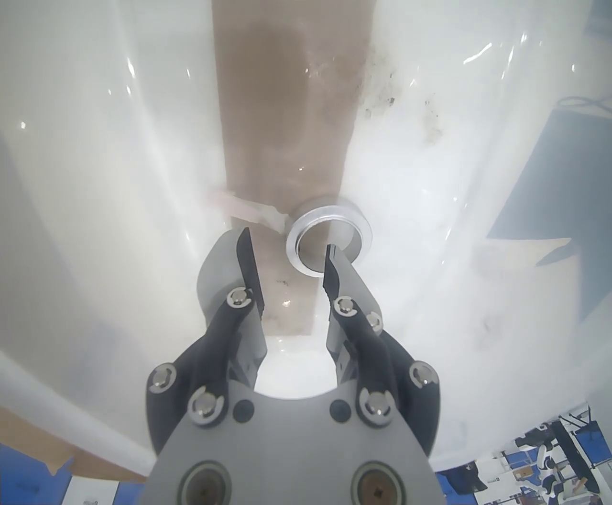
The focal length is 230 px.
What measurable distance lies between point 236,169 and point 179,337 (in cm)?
16.6

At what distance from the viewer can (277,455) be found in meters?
0.049

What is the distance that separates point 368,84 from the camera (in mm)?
98

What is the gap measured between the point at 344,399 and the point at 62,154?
0.550 ft

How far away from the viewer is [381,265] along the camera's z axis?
163mm

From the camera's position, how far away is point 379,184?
0.126m

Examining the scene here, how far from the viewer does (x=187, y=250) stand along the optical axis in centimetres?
14.7

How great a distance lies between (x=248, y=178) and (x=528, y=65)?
14.4cm

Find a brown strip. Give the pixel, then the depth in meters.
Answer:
[287, 95], 0.099 meters

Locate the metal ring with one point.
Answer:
[355,230]

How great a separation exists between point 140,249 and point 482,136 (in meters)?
0.208

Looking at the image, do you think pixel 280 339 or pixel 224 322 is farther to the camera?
pixel 280 339

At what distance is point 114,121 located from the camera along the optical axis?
0.101 meters

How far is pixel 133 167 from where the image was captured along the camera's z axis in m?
0.114

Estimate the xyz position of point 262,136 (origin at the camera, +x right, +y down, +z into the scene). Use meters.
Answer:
(-0.017, -0.055, 0.109)

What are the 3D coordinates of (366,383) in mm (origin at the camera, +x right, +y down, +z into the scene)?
(20, 37, 63)

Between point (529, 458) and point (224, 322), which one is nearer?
point (224, 322)

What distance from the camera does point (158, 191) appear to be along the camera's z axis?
4.83 inches

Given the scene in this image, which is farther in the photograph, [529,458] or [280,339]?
[529,458]
